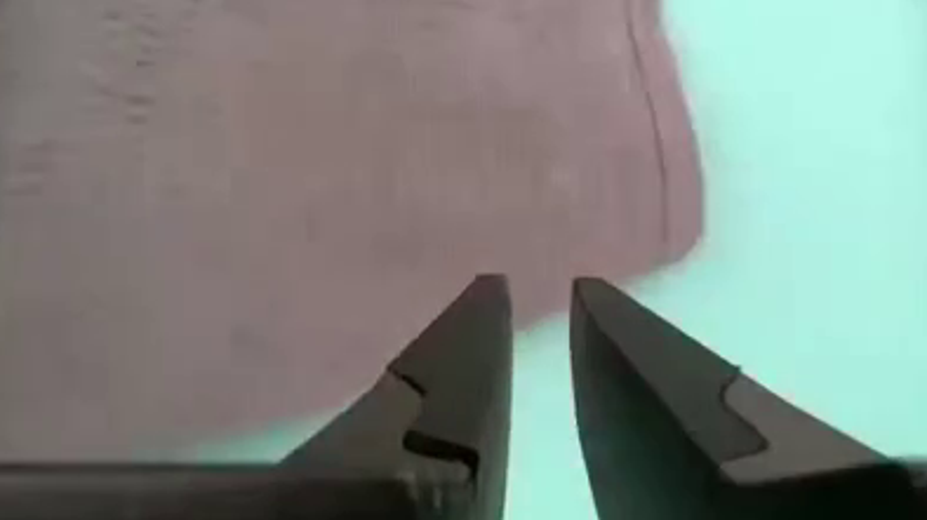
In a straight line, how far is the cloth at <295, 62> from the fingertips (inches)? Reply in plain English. About 5.4 in.
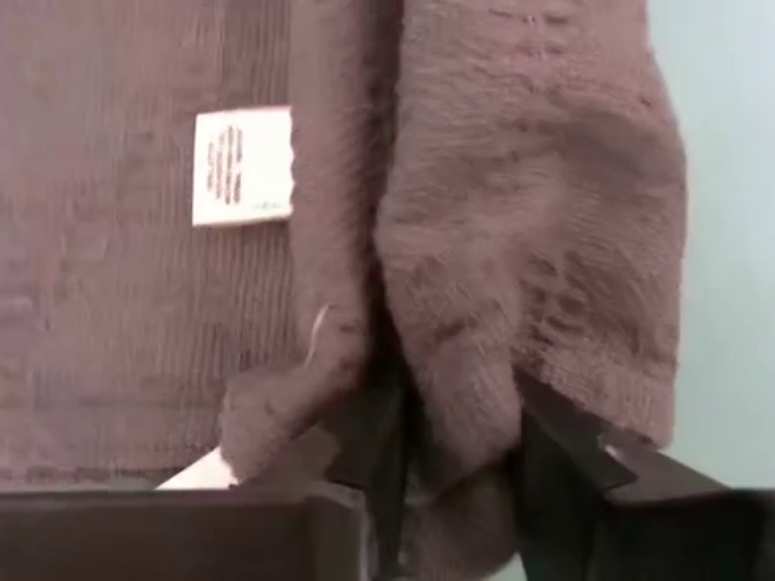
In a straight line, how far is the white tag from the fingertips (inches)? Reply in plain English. About 2.6 in.
